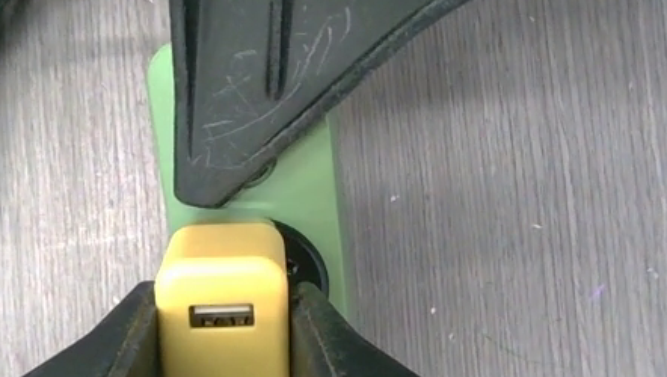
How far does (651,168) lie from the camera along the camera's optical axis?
0.27 meters

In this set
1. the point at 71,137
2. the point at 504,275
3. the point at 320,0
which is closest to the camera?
the point at 320,0

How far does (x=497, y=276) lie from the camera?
258mm

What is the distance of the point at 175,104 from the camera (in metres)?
0.15

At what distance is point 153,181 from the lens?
0.24 metres

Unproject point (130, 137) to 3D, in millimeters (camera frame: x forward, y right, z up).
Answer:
(241, -77, 19)

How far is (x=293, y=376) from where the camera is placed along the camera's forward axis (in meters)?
0.13

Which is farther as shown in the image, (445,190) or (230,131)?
(445,190)

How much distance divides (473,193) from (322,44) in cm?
12.9

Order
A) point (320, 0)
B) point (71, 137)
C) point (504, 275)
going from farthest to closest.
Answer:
point (504, 275), point (71, 137), point (320, 0)

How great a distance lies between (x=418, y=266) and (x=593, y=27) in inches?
4.52

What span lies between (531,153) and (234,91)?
0.15 m

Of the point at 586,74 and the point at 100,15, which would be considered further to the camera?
the point at 586,74

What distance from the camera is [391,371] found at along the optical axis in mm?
92

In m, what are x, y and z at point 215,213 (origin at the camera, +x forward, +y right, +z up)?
(0.168, -0.031, -0.006)

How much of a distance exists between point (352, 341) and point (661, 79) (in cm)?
21.8

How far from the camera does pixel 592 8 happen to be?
10.68 inches

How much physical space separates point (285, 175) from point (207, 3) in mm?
47

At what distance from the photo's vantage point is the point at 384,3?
144mm

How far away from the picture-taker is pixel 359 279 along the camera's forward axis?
0.25 m

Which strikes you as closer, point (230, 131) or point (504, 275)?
point (230, 131)

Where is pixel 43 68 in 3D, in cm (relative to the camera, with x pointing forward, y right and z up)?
(23.8, -11.1, 4.6)

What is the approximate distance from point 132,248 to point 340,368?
16.4cm
